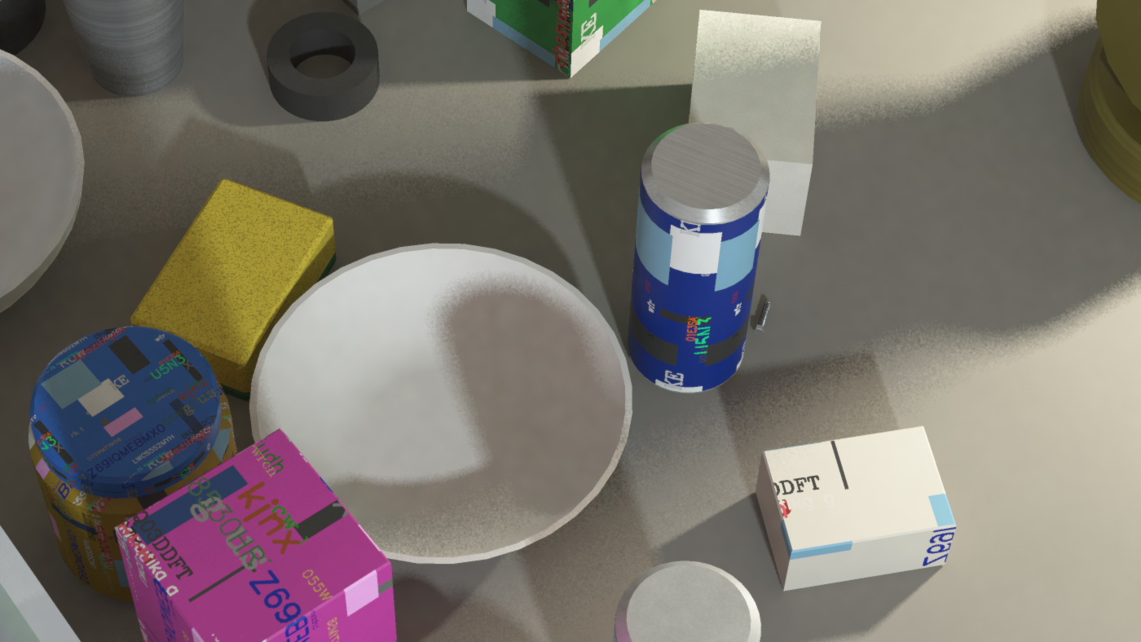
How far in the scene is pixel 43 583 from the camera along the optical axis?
3.377 ft

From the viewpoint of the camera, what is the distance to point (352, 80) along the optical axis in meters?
1.17

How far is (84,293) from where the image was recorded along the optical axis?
111.6 centimetres

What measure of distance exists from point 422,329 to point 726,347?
139mm

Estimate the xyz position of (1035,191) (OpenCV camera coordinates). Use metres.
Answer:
(0.223, -0.062, 1.164)

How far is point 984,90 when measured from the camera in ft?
3.94

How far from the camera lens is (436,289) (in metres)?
1.10

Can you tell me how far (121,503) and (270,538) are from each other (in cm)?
16.3

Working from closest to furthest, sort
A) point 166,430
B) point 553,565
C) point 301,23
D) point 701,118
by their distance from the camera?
point 166,430, point 553,565, point 701,118, point 301,23

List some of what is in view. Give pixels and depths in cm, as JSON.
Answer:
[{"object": "block", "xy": [763, 98], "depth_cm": 112.3}, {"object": "can", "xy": [696, 255], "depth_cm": 100.3}]

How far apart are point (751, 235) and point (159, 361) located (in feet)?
0.81

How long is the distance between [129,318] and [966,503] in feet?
1.27

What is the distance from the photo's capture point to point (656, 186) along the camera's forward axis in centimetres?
99.1

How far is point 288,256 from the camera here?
1.09 meters

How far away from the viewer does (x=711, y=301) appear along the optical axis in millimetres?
1031

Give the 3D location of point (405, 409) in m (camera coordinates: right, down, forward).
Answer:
(-0.073, 0.039, 1.079)

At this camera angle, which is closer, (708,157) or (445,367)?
(708,157)

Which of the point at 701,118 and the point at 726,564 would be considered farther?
the point at 701,118
